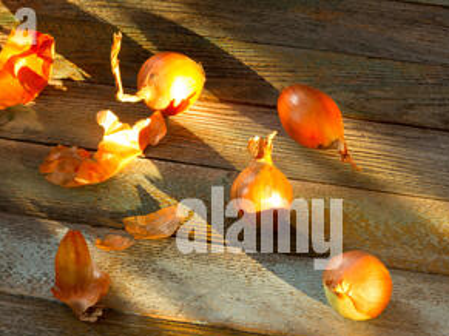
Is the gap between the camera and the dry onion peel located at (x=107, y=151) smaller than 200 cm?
Yes.
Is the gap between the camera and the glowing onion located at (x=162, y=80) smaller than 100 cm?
Yes.
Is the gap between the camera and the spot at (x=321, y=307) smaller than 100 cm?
Yes.
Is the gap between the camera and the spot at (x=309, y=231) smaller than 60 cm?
No.
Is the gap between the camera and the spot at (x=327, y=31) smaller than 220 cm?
Yes.
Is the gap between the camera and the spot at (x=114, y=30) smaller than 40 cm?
No.
